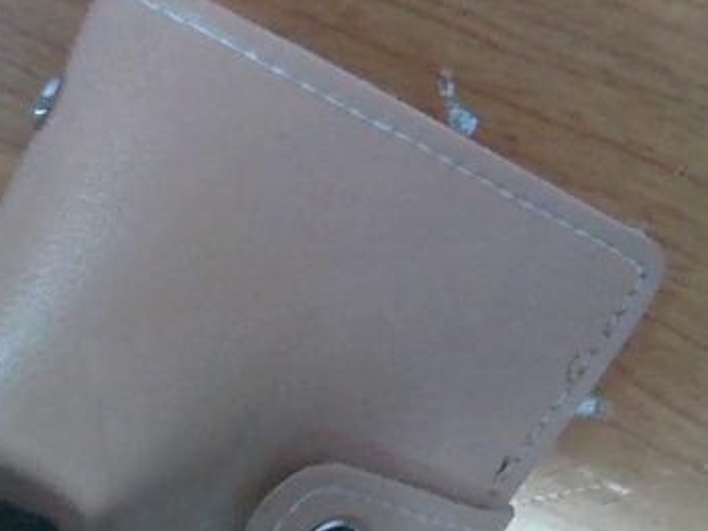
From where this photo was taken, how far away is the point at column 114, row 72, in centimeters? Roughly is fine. 8 cm.
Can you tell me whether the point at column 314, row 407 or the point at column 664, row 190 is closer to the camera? The point at column 314, row 407.
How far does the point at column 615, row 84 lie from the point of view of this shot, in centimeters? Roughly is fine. 12 cm.
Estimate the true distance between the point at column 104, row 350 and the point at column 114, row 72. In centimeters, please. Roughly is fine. 3 cm.
